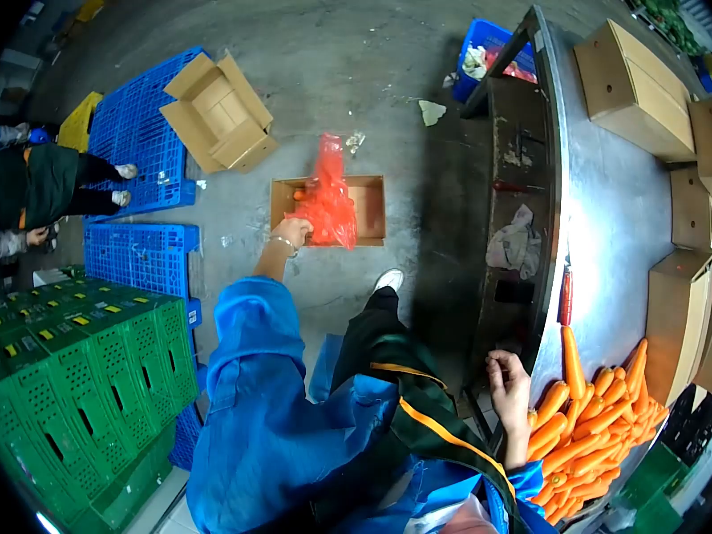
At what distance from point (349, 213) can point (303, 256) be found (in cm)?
70.6

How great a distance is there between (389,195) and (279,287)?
3.346ft

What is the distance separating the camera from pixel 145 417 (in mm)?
866

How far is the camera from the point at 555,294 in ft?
1.473

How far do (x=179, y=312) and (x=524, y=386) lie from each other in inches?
60.73

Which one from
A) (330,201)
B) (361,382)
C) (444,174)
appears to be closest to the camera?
(361,382)

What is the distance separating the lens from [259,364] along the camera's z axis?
0.812ft

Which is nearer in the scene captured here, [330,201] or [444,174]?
[330,201]

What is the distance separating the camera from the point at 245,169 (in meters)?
1.247

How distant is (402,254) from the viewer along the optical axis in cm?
132.7

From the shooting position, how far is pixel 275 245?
1.553 feet

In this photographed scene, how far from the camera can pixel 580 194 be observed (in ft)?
1.407

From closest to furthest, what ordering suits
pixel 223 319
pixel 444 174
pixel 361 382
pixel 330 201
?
pixel 361 382
pixel 223 319
pixel 330 201
pixel 444 174

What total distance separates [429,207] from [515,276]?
626 millimetres

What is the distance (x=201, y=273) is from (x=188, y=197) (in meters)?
0.455

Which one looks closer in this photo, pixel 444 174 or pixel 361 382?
pixel 361 382

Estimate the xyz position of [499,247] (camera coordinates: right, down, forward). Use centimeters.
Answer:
(44.1, -5.8, 76.5)

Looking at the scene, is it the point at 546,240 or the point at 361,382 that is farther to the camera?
the point at 546,240

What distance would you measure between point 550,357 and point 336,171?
0.761m

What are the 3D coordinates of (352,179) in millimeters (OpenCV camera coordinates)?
(-18, -360, 1092)

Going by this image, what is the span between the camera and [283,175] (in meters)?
1.313

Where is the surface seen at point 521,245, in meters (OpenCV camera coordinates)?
(0.511, -0.064, 0.735)

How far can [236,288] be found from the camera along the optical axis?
35.3cm
